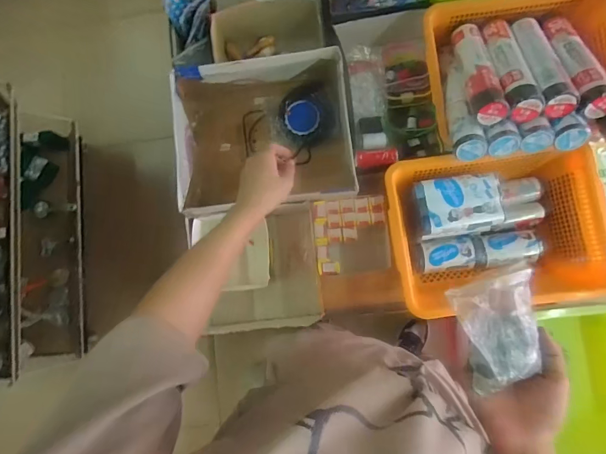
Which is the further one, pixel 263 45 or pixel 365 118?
pixel 263 45

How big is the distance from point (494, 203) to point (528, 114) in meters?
0.155

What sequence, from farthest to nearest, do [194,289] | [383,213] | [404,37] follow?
[404,37], [383,213], [194,289]

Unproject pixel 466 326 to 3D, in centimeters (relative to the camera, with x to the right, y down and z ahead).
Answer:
(17.7, 10.8, 40.6)

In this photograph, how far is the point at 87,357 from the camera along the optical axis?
35.9 cm

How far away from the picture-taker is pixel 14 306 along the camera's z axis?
4.210 feet

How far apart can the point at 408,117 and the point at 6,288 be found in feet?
4.345

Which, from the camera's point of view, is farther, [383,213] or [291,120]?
[291,120]

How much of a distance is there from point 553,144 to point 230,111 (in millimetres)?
646

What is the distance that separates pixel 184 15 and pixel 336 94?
33.5 centimetres

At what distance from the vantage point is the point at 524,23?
713 millimetres

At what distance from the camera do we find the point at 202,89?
0.808 m

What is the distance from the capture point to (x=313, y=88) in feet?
2.706

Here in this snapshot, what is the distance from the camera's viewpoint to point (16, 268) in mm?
1202

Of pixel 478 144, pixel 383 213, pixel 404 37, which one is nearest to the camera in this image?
pixel 478 144

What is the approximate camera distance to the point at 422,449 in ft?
0.995

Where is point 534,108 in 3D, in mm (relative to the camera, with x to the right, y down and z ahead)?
(371, -190, 601)

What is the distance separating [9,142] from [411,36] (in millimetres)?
1201

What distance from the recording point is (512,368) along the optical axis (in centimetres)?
40.5

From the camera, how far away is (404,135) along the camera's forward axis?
794 millimetres

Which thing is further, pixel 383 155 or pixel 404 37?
pixel 404 37

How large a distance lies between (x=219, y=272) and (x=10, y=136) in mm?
1104

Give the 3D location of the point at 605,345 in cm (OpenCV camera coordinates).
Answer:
(86.7, 34.0, 107.5)
